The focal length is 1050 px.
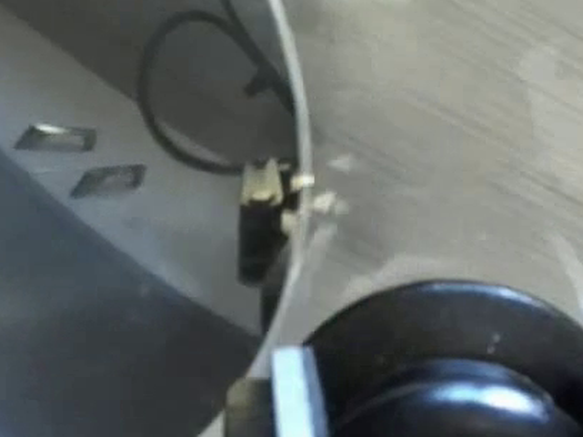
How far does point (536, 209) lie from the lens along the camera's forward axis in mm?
363

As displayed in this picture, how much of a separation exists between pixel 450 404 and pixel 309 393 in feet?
0.07

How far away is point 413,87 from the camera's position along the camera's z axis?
34.7 centimetres

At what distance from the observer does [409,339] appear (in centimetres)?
16.5

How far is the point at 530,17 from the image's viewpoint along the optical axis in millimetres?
335

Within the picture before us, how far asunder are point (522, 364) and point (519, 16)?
0.634 feet

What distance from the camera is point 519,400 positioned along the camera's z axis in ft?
0.50

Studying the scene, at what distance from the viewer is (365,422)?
15.2 centimetres

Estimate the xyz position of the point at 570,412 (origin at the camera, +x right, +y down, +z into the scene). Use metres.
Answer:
(0.044, 0.031, 0.165)

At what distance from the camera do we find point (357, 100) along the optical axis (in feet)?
1.14

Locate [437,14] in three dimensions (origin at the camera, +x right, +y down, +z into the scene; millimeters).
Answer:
(46, -63, 336)

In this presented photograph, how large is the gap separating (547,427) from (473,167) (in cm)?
21.2

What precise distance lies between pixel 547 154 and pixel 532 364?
200 millimetres

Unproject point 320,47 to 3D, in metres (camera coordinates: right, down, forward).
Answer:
(0.009, -0.054, 0.342)

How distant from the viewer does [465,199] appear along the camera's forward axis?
14.21 inches

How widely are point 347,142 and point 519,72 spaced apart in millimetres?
59

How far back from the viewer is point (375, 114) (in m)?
0.35
